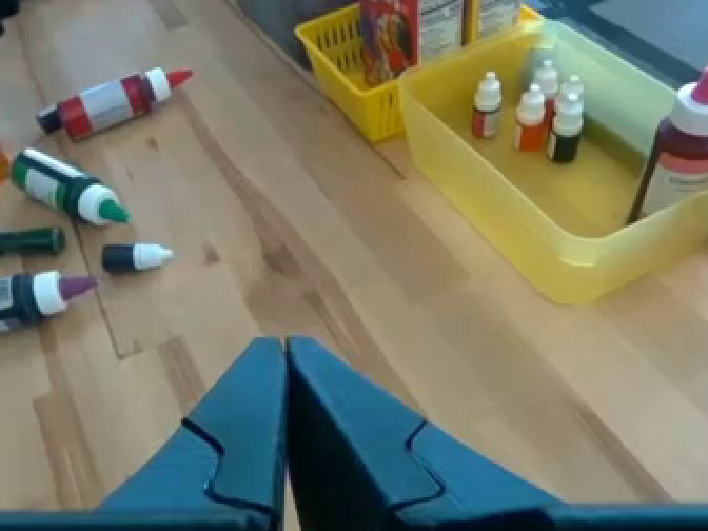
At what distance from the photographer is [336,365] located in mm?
95

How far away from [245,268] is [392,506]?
1.304 feet

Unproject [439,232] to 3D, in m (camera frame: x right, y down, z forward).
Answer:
(0.053, -0.022, 0.463)

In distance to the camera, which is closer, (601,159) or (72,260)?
(72,260)

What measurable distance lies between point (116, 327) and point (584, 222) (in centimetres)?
30.5

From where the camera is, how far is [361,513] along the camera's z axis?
0.233 ft

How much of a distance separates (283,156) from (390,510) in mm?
476

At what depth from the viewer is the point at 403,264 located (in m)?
0.447

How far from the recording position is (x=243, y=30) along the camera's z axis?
65.1 centimetres

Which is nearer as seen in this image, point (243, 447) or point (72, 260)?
point (243, 447)

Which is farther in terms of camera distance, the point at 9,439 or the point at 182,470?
the point at 9,439

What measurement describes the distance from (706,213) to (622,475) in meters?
0.151

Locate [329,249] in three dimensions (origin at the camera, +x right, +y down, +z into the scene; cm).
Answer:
(-1.8, -1.1, 45.8)

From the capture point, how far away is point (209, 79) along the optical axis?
0.602 m

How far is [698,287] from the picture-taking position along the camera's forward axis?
16.74 inches

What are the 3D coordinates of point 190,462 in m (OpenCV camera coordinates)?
(-0.016, 0.019, 0.065)

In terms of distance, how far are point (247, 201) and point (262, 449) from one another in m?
0.436

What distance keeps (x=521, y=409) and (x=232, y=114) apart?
1.088 ft

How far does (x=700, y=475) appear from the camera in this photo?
353mm

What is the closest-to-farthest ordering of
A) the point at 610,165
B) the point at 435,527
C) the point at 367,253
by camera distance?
the point at 435,527
the point at 367,253
the point at 610,165

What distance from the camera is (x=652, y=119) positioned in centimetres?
45.0

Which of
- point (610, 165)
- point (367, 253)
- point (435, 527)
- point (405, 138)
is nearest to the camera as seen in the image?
point (435, 527)

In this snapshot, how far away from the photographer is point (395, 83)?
47.5 cm
